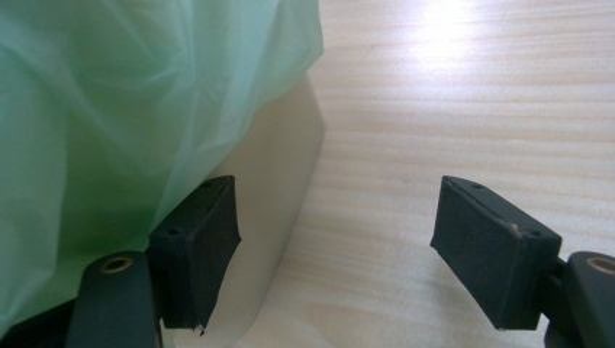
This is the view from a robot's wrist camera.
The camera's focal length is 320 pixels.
**Which is further off, pixel (578, 213) or pixel (385, 42)? Answer in a sentence.**
As for pixel (578, 213) and pixel (385, 42), the farther away is pixel (385, 42).

**How much distance separates the camera from pixel (151, 84)? Answer in a sentence.**
The camera sees pixel (151, 84) at a depth of 6.8 cm.

**checking depth order, pixel (469, 47) or pixel (203, 34) nearer the camera? Answer in a sentence.**
Of pixel (469, 47) and pixel (203, 34), the lower depth value goes to pixel (203, 34).

